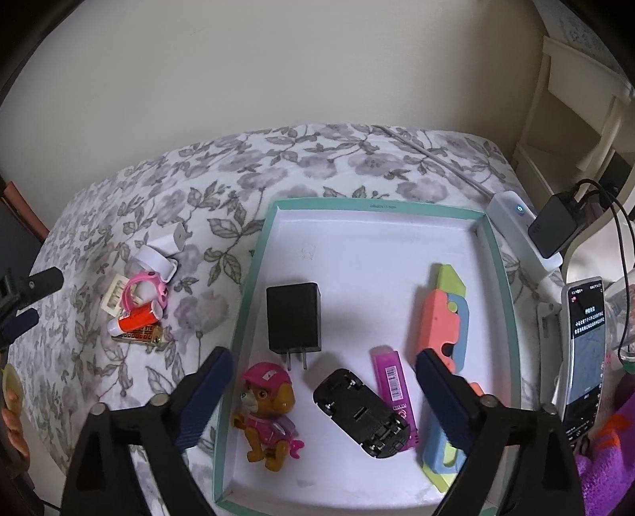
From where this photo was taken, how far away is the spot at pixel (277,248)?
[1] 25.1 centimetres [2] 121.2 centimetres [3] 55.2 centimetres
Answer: [1]
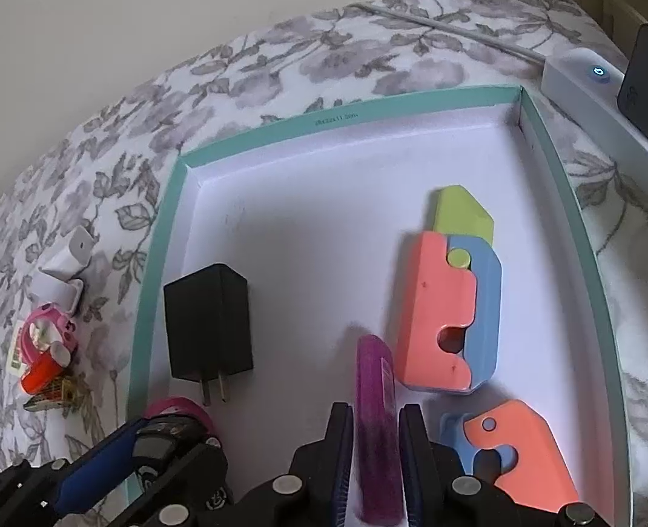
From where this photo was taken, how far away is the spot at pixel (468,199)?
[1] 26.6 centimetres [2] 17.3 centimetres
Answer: [2]
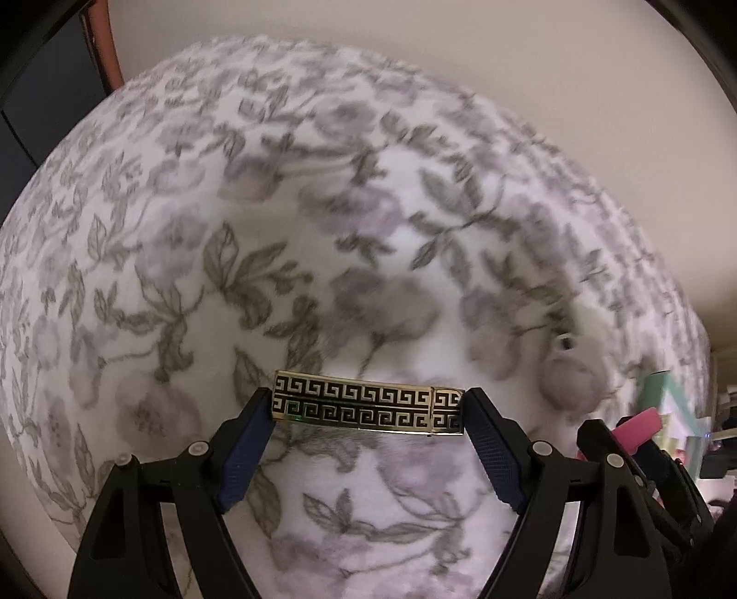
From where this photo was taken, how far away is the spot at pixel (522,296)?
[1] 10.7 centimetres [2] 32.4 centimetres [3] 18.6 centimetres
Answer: [3]
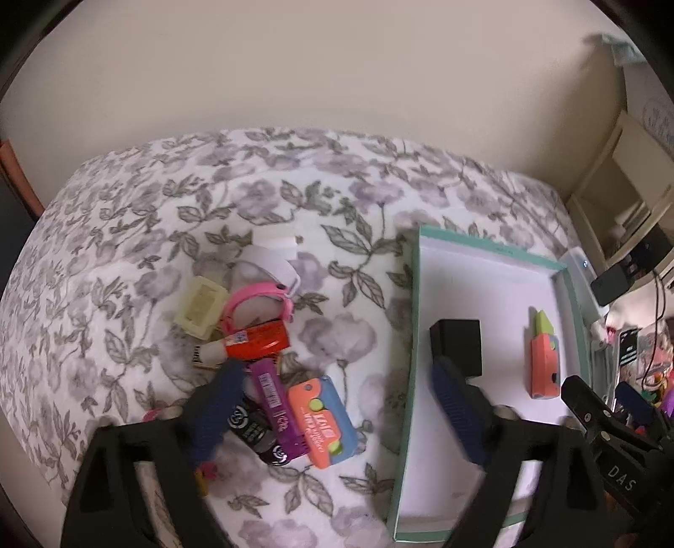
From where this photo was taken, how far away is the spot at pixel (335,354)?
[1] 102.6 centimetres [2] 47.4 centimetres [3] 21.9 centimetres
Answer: [3]
